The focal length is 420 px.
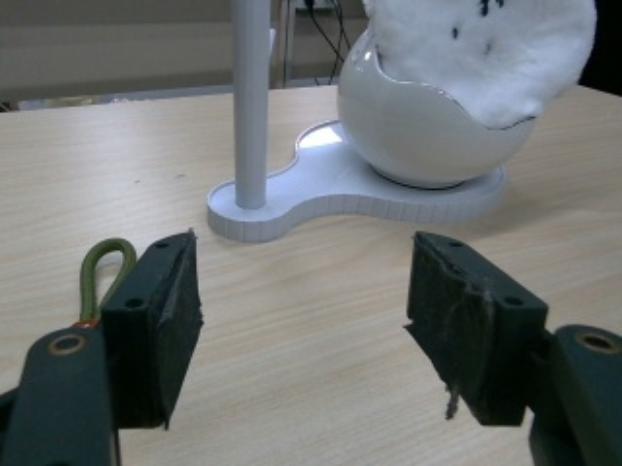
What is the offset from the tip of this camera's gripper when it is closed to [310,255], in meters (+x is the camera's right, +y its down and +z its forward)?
(0.000, 0.006, 0.145)

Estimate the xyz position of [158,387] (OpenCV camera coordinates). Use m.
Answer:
(-0.026, 0.027, 0.070)

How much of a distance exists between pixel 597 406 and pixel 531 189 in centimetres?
33.8

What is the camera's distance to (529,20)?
0.918 feet

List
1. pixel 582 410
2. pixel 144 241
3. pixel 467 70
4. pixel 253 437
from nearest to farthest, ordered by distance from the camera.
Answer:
pixel 582 410 → pixel 253 437 → pixel 144 241 → pixel 467 70

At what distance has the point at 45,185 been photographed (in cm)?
29.8

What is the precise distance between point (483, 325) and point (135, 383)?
0.061m

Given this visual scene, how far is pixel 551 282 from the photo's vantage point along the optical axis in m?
0.259

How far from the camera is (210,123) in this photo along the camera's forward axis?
0.427 m

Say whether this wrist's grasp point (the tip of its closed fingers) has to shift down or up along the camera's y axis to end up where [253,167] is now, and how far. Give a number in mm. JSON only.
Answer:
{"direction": "up", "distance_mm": 47}

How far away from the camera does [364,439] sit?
0.165 meters

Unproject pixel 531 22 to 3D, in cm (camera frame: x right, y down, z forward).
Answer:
(13.9, -13.4, 28.0)

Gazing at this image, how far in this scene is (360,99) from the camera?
0.915 ft

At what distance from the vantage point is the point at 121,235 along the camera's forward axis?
0.839 feet

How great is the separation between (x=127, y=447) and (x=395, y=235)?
19.9 cm

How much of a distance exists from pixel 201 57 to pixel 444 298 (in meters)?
1.618

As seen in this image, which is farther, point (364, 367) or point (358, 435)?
point (364, 367)

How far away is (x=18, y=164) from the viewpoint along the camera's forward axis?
0.323 metres

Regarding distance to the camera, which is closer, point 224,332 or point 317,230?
point 224,332

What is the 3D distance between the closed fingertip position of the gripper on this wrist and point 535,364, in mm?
58

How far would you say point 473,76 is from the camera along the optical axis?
0.280 meters

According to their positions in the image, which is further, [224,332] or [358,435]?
[224,332]

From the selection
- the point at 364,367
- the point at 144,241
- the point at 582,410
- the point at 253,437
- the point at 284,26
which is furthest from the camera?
the point at 284,26

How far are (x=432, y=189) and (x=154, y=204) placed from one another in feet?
0.651

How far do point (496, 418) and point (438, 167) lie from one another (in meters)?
0.222

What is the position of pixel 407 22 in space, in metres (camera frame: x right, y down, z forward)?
(0.057, -0.127, 0.259)

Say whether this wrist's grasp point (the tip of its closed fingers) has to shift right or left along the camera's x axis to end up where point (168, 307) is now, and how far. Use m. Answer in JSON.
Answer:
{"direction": "left", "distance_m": 0.025}
